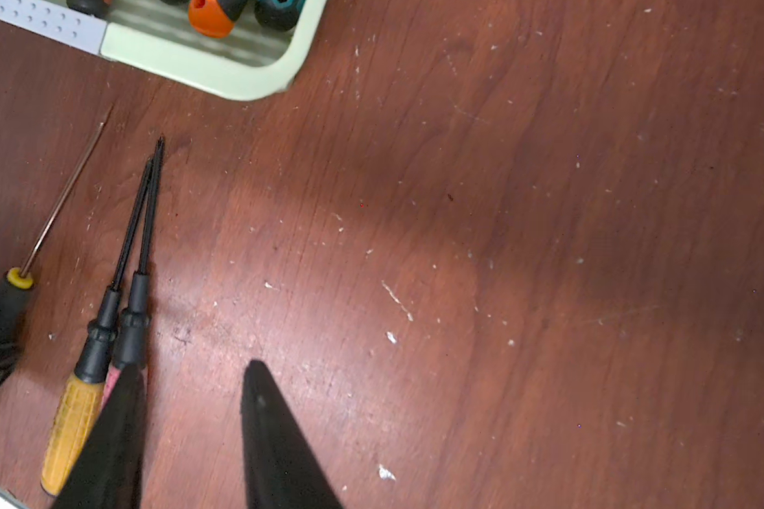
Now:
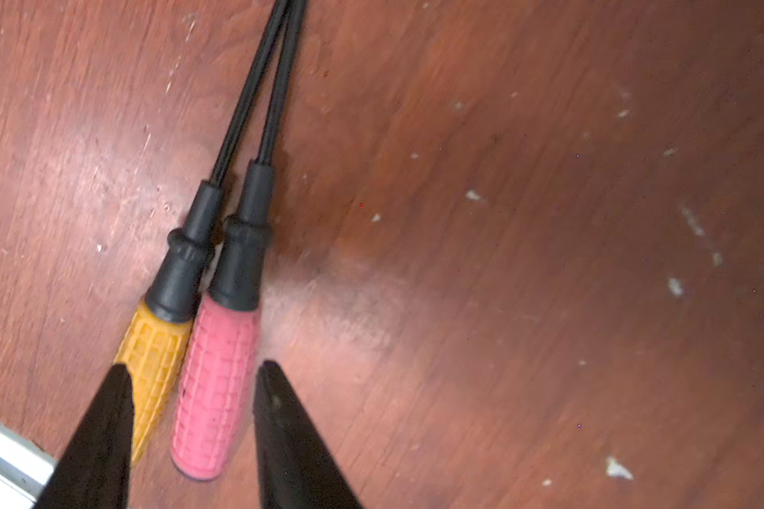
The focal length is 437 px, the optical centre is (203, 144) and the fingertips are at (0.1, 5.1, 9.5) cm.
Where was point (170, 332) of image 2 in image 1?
[88, 390]
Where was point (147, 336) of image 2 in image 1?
[73, 394]
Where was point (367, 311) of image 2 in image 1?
[217, 368]
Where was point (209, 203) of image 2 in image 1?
[113, 301]
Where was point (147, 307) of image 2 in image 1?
[75, 375]
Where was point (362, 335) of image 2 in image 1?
[216, 386]
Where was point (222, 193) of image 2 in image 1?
[119, 294]
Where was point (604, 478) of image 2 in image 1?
[379, 480]
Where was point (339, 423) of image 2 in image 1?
[210, 454]
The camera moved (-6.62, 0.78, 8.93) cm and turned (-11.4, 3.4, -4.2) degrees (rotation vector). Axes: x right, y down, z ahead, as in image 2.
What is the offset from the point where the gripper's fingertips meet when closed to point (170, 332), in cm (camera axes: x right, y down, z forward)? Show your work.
In image 1: (88, 390)
Lens distortion: small
With the camera's turn undone = (88, 390) rotated by (11.4, -3.4, 4.2) degrees = (57, 280)
Disparity in x = 57 - 170 = -113 px
Pixels from centre = 57 - 203 = -146 px
Depth = (focal length * move right - pixels from centre * move ahead) / disparity = (437 * (-6.62) - (-146) * 8.93) / (-113) = (-2892.94 - (-1303.78)) / (-113) = -1589.16 / (-113) = 14.1 cm
Right of the camera ≈ -1.1 cm
Down from the camera ≈ 5.7 cm
From the fingertips = (right, down, depth) - fingertips = (-1.1, 5.7, 14.1) - (0.1, 5.1, 9.5) = (-1.2, 0.6, 4.6) cm
Between the fingers? no
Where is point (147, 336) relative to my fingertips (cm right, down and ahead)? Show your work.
In image 1: (73, 394)
Lens distortion: small
With the camera's turn undone = (73, 394) rotated by (11.4, -3.4, 4.2) degrees = (43, 283)
Disparity in x = 43 - 147 = -104 px
Pixels from centre = 43 - 203 = -160 px
Depth = (focal length * move right - pixels from centre * move ahead) / disparity = (437 * (-6.62) - (-160) * 8.93) / (-104) = (-2892.94 - (-1428.8)) / (-104) = -1464.14 / (-104) = 14.1 cm
Right of the camera ≈ -1.8 cm
Down from the camera ≈ 5.7 cm
From the fingertips = (right, down, depth) - fingertips = (-1.8, 5.7, 14.1) - (0.1, 5.1, 9.5) = (-1.9, 0.6, 4.6) cm
Between the fingers? no
